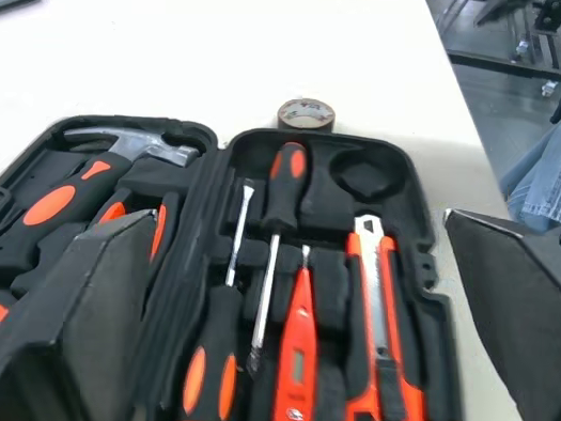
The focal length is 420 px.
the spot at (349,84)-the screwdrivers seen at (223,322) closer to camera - the screwdrivers seen at (223,322)
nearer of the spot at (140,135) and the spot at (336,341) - the spot at (336,341)
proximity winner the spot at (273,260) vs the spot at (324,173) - the spot at (273,260)
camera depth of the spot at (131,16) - 0.571 metres
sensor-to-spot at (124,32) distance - 0.533 metres
